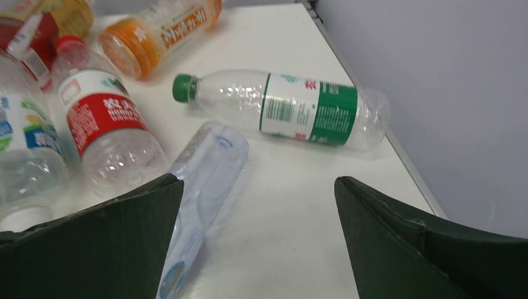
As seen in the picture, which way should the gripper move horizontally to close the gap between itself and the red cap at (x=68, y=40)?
left
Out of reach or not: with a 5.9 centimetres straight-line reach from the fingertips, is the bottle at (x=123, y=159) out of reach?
yep
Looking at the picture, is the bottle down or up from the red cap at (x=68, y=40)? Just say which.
down
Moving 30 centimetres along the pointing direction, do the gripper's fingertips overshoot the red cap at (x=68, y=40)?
yep
